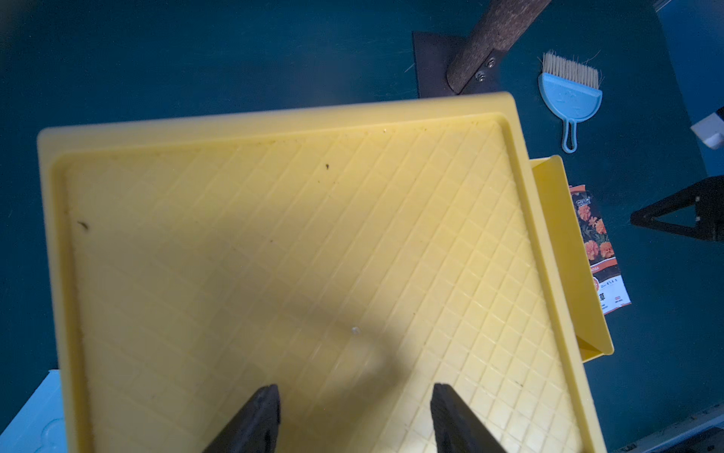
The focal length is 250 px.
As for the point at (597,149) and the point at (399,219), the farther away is the point at (597,149).
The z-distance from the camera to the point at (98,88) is 0.295 metres.
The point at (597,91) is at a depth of 0.431 metres.
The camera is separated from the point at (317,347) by 0.103 metres.
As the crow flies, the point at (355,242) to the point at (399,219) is 0.023 metres.
